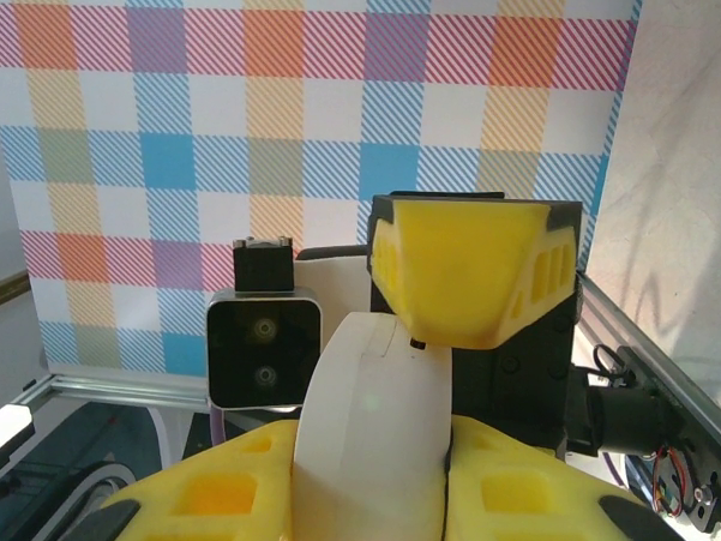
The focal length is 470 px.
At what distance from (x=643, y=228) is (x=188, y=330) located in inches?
28.26

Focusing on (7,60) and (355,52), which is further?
(7,60)

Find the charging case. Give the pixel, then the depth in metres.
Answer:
(371, 437), 0.077 metres

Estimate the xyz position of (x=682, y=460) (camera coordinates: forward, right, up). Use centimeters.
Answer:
(40.3, 27.7, -16.3)

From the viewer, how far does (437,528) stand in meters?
0.07

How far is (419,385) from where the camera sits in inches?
3.29

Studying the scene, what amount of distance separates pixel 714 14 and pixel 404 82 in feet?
1.17

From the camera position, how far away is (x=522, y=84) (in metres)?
0.65

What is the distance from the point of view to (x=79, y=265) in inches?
32.49

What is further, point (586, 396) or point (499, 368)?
point (586, 396)

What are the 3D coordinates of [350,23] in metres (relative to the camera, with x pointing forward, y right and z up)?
(0.649, -0.013, 0.342)

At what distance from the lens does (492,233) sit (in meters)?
0.08

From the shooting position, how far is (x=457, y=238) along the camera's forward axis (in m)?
0.08

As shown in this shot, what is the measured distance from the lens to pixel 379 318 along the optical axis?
0.10 m

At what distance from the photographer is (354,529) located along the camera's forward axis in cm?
7.4

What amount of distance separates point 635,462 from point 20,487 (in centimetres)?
295.5

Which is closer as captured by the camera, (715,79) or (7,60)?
(715,79)

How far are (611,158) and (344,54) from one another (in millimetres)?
387
